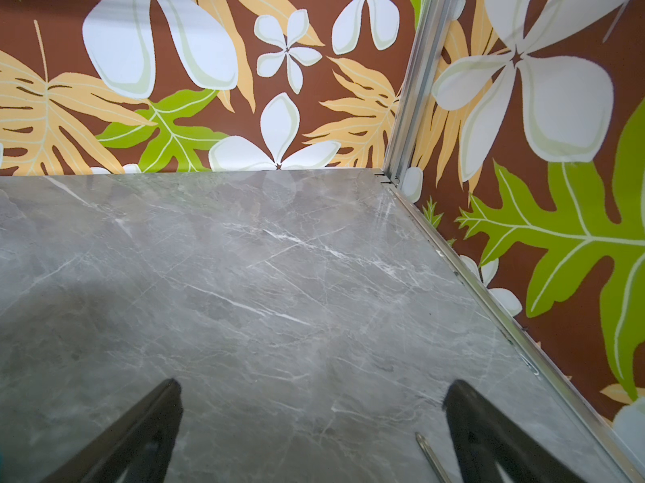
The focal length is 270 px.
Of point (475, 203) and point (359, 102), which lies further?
point (359, 102)

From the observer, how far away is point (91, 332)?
209 millimetres

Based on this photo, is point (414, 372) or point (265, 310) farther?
point (265, 310)

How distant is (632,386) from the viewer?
0.774 feet

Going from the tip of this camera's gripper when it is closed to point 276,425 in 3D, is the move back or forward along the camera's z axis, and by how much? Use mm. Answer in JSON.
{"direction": "forward", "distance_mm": 84}

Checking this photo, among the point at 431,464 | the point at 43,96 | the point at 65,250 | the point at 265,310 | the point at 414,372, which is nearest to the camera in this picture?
the point at 431,464

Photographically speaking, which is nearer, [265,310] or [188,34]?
[265,310]

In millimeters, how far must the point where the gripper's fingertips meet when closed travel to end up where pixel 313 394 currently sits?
115

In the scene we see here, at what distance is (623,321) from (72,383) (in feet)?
1.418

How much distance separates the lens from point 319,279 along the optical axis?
0.281 m

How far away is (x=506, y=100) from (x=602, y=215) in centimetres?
15.5

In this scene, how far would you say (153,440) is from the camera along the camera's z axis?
0.258 feet

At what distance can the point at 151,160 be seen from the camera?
42.9 cm

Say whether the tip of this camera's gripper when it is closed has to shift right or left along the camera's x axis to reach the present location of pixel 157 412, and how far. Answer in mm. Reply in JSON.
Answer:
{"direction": "left", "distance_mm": 46}

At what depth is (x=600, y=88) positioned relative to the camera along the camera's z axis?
0.239m

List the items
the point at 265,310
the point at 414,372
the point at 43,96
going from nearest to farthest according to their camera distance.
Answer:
the point at 414,372 → the point at 265,310 → the point at 43,96

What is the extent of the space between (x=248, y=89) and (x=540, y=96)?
0.364 m

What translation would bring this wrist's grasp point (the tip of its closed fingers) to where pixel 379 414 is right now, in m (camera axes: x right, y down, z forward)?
(0.043, 0.063, 0.098)

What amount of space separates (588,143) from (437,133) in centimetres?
21.2

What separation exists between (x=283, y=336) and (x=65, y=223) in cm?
28.9

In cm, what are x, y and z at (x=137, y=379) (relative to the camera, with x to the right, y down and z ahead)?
(-13.3, 9.3, 18.9)

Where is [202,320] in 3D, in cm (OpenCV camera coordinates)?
(-10.4, 6.4, 23.0)

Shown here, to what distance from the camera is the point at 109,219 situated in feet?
1.031

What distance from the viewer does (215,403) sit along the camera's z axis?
0.184 metres

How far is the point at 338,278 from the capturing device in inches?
11.24

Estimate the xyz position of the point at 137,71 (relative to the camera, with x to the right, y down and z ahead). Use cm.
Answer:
(-25.4, -21.7, 35.9)

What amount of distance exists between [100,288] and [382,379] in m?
0.260
